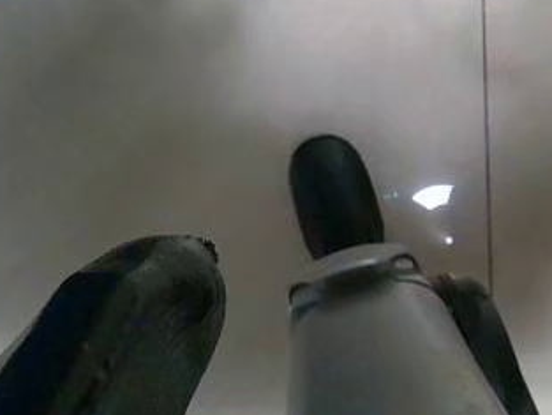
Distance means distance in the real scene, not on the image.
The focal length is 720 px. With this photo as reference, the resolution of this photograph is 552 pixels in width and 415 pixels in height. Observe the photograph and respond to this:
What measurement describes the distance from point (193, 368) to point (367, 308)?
0.577 feet

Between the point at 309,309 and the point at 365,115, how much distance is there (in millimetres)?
361

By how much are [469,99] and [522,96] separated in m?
0.048

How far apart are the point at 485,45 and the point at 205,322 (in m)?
0.570

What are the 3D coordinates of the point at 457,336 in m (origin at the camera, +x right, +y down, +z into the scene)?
(0.063, 0.045, 0.244)

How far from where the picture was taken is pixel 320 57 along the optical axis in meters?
0.620

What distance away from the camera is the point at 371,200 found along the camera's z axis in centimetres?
62.3

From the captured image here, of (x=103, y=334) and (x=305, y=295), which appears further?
(x=305, y=295)

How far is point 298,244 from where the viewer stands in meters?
0.644

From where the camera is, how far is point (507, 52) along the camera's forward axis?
0.609 metres

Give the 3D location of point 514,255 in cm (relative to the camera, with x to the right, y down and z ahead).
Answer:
(21.8, 4.5, 63.4)

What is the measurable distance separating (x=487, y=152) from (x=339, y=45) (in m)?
0.163

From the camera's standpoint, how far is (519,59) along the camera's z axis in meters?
0.609

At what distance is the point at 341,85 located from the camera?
2.044ft

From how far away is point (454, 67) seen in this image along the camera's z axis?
614mm

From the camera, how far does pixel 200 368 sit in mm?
100

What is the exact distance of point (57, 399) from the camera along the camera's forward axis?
65 millimetres

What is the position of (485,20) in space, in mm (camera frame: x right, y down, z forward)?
(185, -165, 606)

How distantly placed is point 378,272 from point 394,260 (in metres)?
0.021
